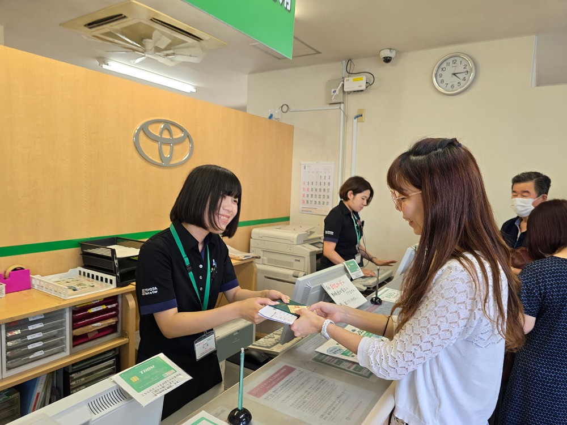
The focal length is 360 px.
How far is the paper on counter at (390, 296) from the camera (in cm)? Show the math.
Endpoints: (378, 294), (400, 294)
True span ~ 13.7 cm
Span in pixels = 400 - 378 = 22 px
Depth = focal length * true span / span in pixels = 360 * 13.7 / 22 = 224.2 cm
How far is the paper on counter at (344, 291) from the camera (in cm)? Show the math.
Endpoints: (333, 279), (356, 308)
True span ~ 19.8 cm
Span in pixels = sqrt((356 - 333)**2 + (308 - 279)**2) = 37 px
Depth = focal length * true span / span in pixels = 360 * 19.8 / 37 = 192.6 cm
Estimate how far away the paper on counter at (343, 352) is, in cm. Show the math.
Endpoints: (315, 351), (386, 339)
True span ~ 29.1 cm
Span in pixels = sqrt((386 - 315)**2 + (351 - 339)**2) = 72 px
Depth = focal length * true span / span in pixels = 360 * 29.1 / 72 = 145.5 cm
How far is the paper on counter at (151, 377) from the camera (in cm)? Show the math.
Endpoints: (111, 377), (191, 378)
True span ~ 18.4 cm
Span in pixels = sqrt((191 - 111)**2 + (378 - 377)**2) = 80 px
Depth = focal length * true span / span in pixels = 360 * 18.4 / 80 = 82.8 cm
